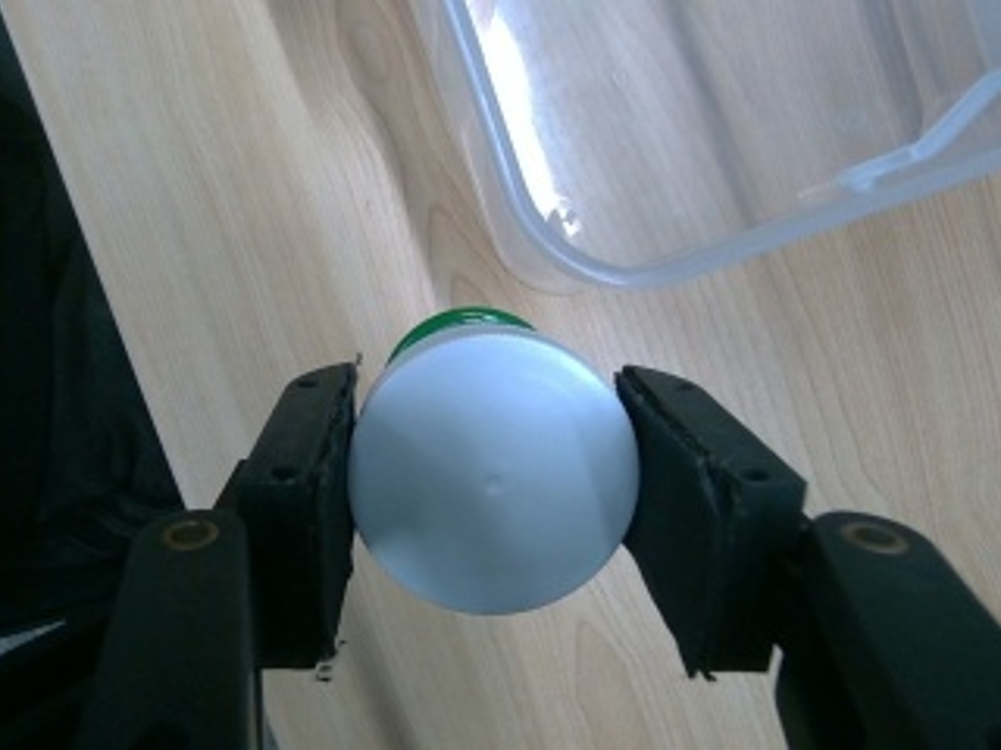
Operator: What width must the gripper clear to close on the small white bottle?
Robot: 1.5 inches
